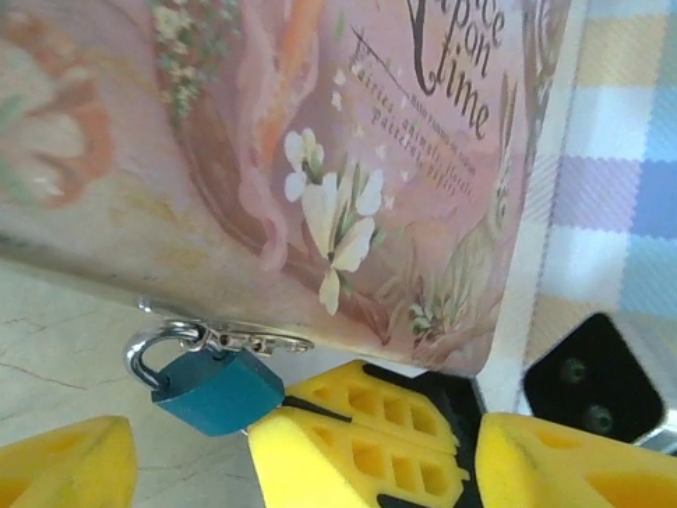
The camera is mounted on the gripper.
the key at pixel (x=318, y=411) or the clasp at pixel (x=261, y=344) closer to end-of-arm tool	The clasp
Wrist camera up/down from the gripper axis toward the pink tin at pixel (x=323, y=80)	Up
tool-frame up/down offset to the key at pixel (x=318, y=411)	Down: 3.7 cm
